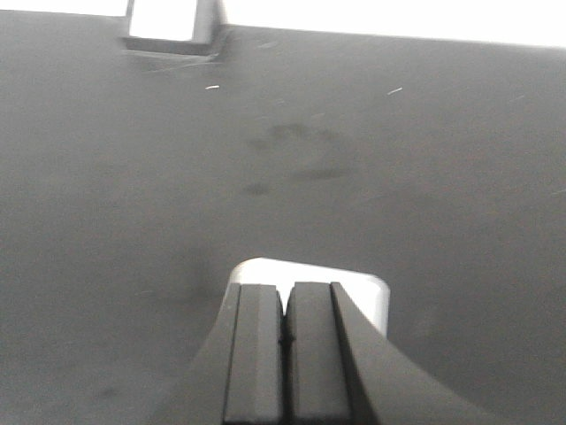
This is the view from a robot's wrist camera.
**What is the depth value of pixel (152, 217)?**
It's 510 millimeters away.

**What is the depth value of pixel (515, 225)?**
It's 484 millimeters away.

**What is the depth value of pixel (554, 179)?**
It's 521 millimeters away.

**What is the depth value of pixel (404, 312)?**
It's 429 millimeters away.

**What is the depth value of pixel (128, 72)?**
It's 680 millimeters away.

